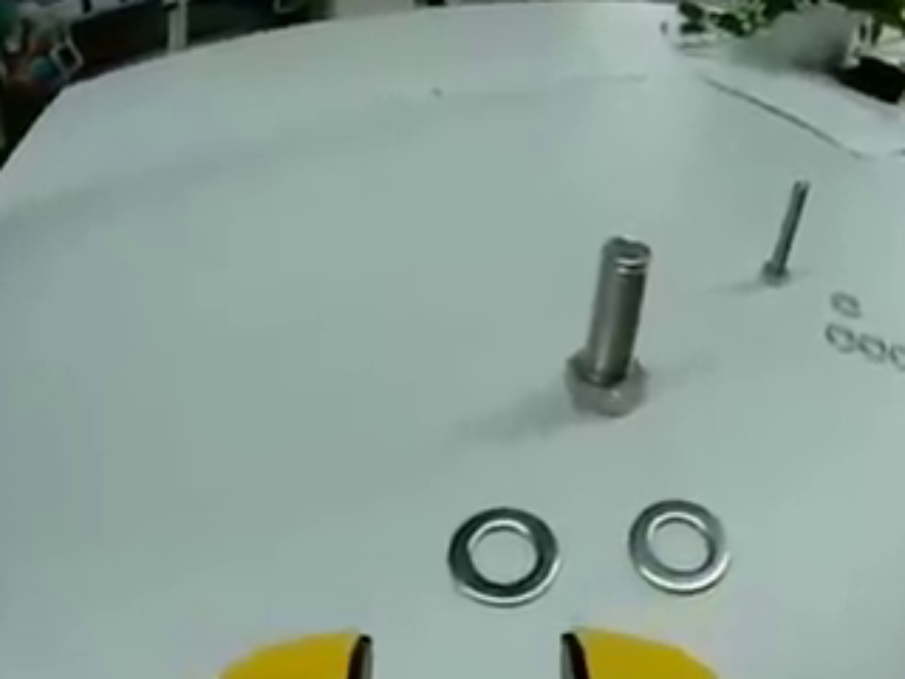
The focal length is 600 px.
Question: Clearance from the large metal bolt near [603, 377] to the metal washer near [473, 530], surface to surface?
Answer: 0.05 m

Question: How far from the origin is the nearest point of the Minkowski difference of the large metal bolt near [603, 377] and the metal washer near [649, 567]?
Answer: 0.04 m

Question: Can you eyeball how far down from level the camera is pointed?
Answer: 40 degrees

